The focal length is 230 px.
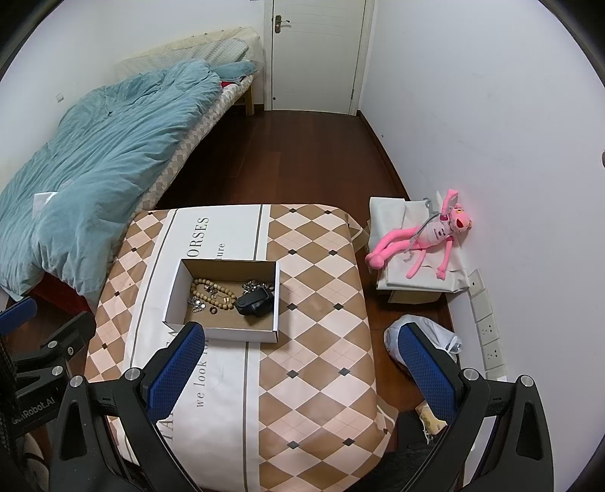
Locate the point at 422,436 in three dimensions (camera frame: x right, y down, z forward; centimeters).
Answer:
(42.6, 62.4, 55.0)

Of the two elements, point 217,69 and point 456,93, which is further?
point 217,69

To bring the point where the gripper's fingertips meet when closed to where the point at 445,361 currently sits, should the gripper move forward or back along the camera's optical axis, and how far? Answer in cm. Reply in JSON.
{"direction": "back", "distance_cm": 5.7}

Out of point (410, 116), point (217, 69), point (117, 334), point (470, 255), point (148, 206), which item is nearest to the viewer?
point (117, 334)

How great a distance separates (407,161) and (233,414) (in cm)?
139.1

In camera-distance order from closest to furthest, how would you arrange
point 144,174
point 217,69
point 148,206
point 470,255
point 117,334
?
point 117,334 → point 144,174 → point 148,206 → point 470,255 → point 217,69

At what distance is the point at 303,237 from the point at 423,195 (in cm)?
84.6

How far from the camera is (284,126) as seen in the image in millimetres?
1786

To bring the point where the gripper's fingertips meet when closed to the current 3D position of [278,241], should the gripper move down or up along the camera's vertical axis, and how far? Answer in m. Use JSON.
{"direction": "up", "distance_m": 0.070}

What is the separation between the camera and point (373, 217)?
920 mm

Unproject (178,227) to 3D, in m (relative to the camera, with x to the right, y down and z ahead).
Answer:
(-0.294, -0.072, 0.504)

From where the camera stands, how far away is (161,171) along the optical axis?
0.63 m

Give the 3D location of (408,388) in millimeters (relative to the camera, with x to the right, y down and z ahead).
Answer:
(402, 488, 699)

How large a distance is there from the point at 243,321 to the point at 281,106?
2.28m

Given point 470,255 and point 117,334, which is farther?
point 470,255

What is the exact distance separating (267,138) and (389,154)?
93.2cm

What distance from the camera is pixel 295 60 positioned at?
155.6cm

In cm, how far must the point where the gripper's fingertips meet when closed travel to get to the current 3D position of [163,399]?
8.5

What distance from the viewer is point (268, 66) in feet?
5.25

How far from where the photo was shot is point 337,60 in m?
1.55

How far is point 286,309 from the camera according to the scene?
1.338 ft

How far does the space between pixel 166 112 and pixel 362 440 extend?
3.760 feet

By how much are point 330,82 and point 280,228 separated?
2.04 m

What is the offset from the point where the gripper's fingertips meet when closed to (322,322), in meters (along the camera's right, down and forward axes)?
(0.037, 0.077, 0.267)

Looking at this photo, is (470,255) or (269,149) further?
(269,149)

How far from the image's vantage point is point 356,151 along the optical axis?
1.61 meters

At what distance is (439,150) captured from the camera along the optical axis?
32.37 inches
